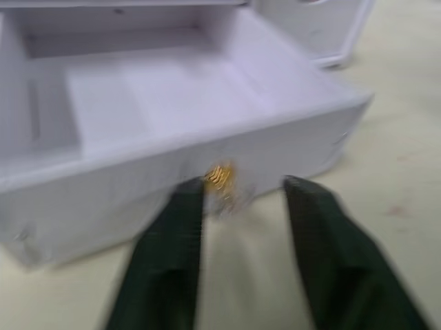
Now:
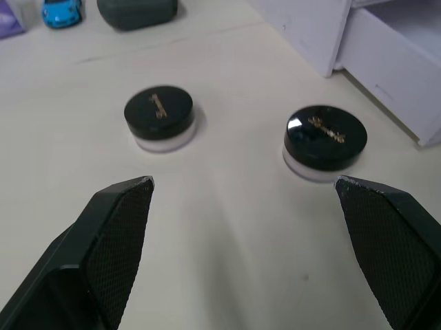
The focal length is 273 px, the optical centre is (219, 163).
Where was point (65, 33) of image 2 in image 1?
out of view
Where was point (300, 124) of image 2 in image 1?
out of view
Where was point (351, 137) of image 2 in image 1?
out of view
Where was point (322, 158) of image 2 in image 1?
out of view
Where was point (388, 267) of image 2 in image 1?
on the gripper
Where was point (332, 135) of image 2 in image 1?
out of view
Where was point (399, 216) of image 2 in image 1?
on the gripper
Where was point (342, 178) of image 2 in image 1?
on the gripper
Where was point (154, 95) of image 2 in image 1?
out of view
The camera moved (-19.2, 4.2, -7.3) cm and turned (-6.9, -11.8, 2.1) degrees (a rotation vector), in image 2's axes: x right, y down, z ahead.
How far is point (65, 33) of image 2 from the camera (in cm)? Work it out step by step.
Match in image 1: out of view, so can't triangulate
Estimated depth ≈ 34.4 cm
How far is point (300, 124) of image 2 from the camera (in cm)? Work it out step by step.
Match in image 1: out of view, so can't triangulate
Estimated depth ≈ 17.9 cm
